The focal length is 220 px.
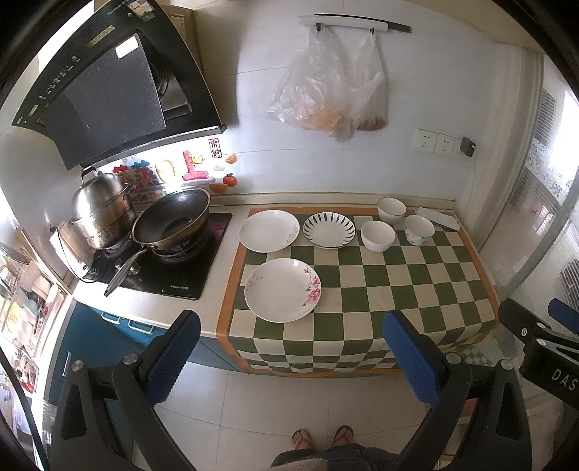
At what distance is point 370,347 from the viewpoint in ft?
1.660

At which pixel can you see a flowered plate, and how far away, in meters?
[283,290], 0.609 meters

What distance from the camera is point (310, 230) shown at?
0.767m

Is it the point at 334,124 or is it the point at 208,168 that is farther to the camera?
the point at 208,168

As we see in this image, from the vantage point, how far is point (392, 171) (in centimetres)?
75.3

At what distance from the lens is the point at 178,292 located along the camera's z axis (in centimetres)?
61.5

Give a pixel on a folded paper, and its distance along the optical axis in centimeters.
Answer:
(438, 219), 75.3 centimeters

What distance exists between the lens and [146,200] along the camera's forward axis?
937 millimetres

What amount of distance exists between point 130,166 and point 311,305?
39.20 inches

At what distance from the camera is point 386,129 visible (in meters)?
0.634

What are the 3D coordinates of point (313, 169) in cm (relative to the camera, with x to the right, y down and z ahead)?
(8.6, -28.3, 78.9)

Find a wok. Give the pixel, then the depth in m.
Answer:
(172, 223), 0.767 m

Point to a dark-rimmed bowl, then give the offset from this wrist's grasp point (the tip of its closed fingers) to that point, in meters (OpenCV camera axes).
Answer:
[391, 210], offset (0.388, -0.169, 0.647)

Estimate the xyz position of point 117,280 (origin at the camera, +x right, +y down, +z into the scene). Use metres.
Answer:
(-0.460, 0.095, 0.443)

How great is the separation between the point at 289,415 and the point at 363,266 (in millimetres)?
939

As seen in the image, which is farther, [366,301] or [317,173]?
[317,173]

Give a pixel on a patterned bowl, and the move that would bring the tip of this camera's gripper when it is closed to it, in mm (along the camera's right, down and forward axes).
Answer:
(418, 230), offset (468, -89, 574)

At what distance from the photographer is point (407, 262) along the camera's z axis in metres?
0.641

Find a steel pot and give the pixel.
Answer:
[101,210]

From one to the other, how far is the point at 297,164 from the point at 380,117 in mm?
349

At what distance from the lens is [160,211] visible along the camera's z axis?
0.750 metres

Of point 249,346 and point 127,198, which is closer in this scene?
point 249,346

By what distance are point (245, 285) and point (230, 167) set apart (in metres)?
0.479
